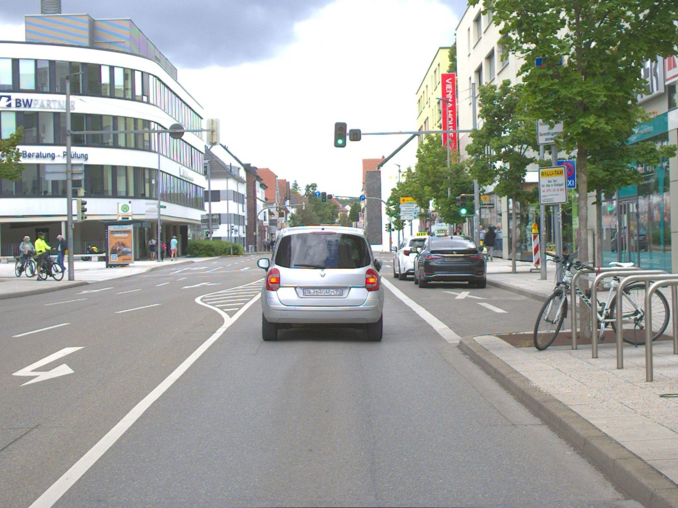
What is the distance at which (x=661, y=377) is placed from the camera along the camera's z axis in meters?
12.7

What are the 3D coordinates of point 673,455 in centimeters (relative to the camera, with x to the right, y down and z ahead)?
(208, 124, 901)

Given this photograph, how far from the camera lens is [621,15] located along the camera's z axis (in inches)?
676

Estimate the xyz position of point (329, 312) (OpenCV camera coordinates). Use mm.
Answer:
(-120, 750, 18797)

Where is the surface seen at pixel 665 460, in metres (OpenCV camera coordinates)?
(2.00, 1.26, 8.88)

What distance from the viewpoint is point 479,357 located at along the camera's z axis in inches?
686

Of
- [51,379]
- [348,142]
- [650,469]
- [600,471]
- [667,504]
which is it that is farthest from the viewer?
[348,142]

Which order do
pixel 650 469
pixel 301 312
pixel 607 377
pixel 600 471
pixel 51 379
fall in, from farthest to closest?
pixel 301 312 → pixel 51 379 → pixel 607 377 → pixel 600 471 → pixel 650 469

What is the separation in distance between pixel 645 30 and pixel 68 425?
376 inches

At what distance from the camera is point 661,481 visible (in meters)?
8.17

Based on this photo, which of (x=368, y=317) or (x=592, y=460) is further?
(x=368, y=317)

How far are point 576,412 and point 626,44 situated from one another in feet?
23.6

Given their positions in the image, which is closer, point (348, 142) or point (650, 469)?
point (650, 469)

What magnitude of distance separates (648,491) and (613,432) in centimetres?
206

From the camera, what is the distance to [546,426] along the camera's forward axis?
1131 cm

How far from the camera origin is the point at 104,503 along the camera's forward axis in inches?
319

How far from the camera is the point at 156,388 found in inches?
548

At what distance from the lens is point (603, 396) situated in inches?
478

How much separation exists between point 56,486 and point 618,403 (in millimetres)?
5004

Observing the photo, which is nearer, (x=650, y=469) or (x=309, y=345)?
(x=650, y=469)

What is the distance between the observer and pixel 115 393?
13549 mm

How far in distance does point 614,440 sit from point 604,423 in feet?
2.69

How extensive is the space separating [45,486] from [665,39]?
11.0 m
